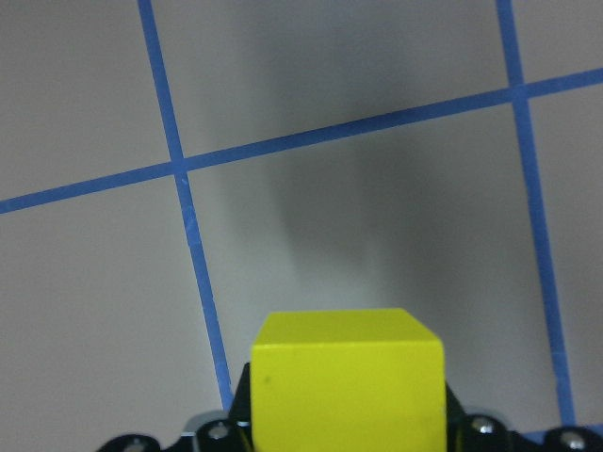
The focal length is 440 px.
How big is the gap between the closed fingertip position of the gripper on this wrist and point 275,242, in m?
0.165

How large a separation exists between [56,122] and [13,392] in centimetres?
21.6

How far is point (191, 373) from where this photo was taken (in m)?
0.329

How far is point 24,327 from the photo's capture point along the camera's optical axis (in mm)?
341

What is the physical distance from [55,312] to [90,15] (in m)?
0.224

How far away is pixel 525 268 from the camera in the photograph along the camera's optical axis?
0.976 feet

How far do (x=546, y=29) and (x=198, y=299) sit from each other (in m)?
0.303

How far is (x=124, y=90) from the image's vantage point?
31.9 centimetres

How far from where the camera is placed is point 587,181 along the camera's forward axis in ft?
0.950

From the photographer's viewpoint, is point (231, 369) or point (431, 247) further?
point (231, 369)

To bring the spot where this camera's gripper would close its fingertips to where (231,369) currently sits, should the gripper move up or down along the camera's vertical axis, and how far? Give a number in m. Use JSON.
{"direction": "down", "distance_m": 0.048}

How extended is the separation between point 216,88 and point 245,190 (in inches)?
2.99

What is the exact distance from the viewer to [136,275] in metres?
0.328

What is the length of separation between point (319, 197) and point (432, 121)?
93 mm

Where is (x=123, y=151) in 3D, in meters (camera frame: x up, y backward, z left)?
(0.057, -0.322, 0.133)

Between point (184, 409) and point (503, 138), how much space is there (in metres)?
0.302

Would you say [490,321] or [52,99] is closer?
[490,321]

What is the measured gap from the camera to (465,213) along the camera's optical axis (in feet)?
0.982

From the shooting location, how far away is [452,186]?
0.299 metres

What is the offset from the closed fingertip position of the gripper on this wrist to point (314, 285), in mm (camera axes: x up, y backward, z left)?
(16, -154, 5)

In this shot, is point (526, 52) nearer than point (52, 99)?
Yes

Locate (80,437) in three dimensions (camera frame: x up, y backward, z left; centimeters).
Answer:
(-16.5, -34.3, 17.6)

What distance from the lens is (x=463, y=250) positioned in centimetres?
30.1

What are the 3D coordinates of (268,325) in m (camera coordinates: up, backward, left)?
(-0.031, -0.138, 0.011)

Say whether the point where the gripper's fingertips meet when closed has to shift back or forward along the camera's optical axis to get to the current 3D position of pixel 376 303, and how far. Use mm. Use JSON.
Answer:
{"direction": "forward", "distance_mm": 151}
